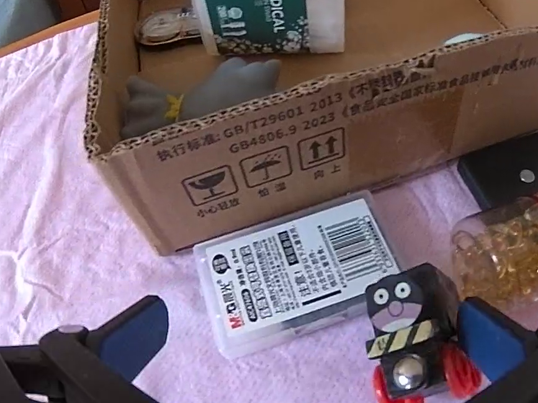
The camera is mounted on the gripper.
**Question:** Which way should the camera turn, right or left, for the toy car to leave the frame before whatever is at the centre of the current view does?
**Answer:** Left

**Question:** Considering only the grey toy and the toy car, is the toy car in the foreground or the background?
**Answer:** The foreground

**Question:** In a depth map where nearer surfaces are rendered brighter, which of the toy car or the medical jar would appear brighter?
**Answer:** The toy car

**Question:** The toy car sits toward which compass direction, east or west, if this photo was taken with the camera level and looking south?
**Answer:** West

